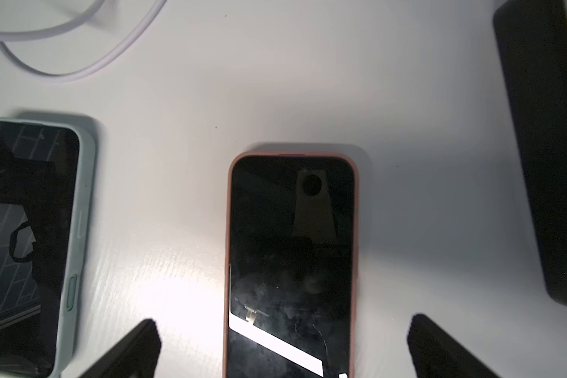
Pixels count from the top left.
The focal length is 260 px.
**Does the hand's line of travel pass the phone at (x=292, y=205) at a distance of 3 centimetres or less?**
Yes.

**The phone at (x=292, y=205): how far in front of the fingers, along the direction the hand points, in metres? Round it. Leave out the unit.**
0.07

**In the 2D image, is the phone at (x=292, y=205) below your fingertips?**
No.

